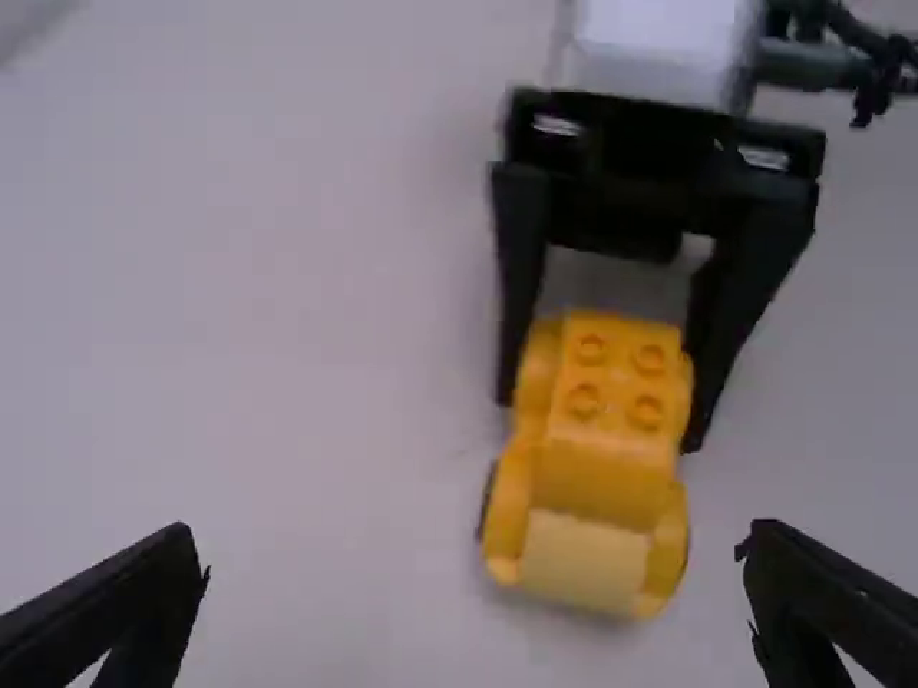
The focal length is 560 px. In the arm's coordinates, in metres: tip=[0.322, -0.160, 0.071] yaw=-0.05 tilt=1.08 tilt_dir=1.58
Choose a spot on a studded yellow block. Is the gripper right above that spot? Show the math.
Studded yellow block: pixel (584, 529)
Where the gripper would land: (513, 646)
Offset right in the image ≈ 0.025 m
Offset up in the image ≈ 0.027 m
Image right, in the arm's axes = (cos(yaw), sin(yaw)) = (cos(-0.05), sin(-0.05)) = (0.999, -0.050)
Image up, in the arm's axes = (-sin(yaw), cos(yaw)) = (0.050, 0.999)
Move = offset right · image right + offset up · image up = 0.025 · (0.999, -0.050) + 0.027 · (0.050, 0.999) = (0.026, 0.026) m
Goal = tip + move = (0.322, -0.160) + (0.026, 0.026) = (0.348, -0.134) m
Length of the move = √(0.026² + 0.026²) = 0.037 m
Lined up (within 0.02 m)? 0.037 ≥ 0.02, so no
